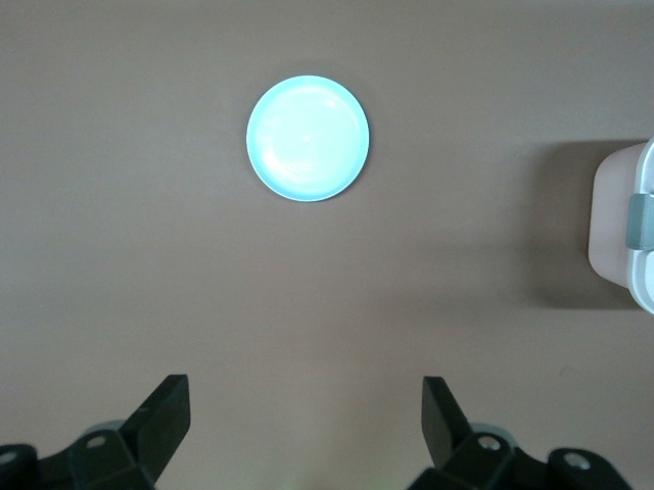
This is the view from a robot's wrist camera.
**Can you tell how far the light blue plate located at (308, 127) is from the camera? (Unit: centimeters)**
Roughly 60.3 cm from the viewpoint.

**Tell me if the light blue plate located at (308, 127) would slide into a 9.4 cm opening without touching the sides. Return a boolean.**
False

